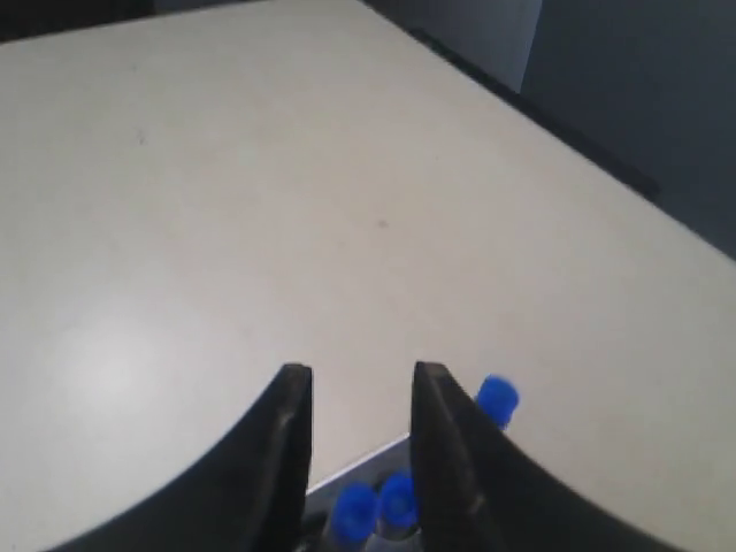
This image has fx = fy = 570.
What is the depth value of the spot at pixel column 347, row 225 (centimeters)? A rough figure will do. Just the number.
40
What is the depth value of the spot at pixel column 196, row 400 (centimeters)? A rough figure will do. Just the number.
30
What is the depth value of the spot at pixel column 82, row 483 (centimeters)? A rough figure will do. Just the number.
27
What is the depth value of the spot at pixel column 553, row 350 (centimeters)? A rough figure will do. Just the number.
33
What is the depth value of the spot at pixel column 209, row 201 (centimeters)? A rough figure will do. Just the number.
41
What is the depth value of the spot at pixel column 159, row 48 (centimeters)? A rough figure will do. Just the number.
58
